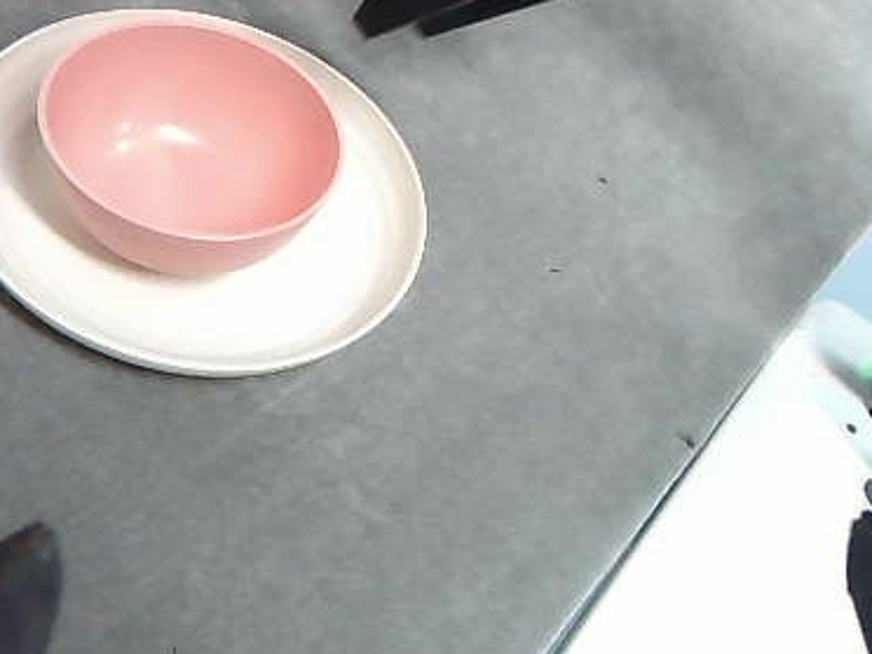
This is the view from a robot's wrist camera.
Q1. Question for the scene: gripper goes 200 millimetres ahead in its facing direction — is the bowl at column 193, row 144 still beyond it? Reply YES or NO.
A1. YES

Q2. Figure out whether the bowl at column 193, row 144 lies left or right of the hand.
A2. left

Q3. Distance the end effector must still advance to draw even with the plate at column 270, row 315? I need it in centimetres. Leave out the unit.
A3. 31.4

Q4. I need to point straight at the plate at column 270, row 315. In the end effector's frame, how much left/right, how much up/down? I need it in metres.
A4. 0.081 to the left, then 0.096 down

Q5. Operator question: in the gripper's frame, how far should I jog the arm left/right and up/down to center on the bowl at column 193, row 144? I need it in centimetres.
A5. 12.1 to the left, then 3.5 down

